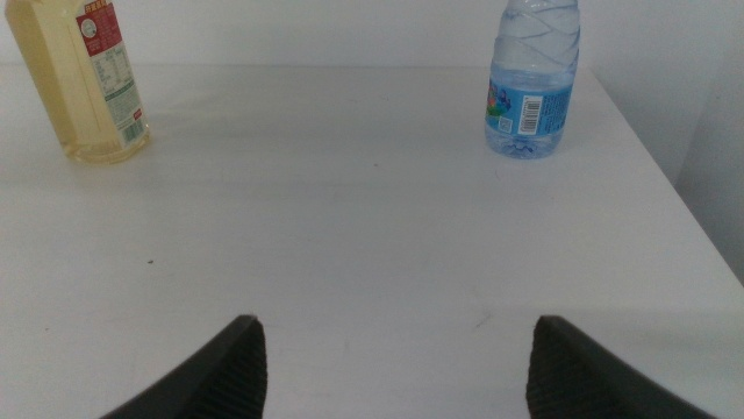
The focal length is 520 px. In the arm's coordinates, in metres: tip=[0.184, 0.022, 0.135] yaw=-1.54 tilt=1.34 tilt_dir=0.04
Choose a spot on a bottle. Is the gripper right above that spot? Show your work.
Bottle: at (65, 29)
Where the gripper would land: below the picture
Offset right in the picture: about -0.227 m
Offset up in the picture: about 0.301 m
Picture right, in the arm's axes = (cos(yaw), sin(yaw)) = (cos(-1.54), sin(-1.54)) = (0.031, -1.000)
Picture up, in the arm's axes = (-sin(yaw), cos(yaw)) = (1.000, 0.031)
Move = offset right * picture right + offset up * picture up = -0.227 * (0.031, -1.000) + 0.301 * (1.000, 0.031) = (0.294, 0.236) m
Target = tip + move = (0.184, 0.022) + (0.294, 0.236) = (0.478, 0.258) m
Length of the move = sqrt(0.294^2 + 0.236^2) = 0.377 m
Lined up (within 0.02 m)? 0.377 >= 0.02, so no
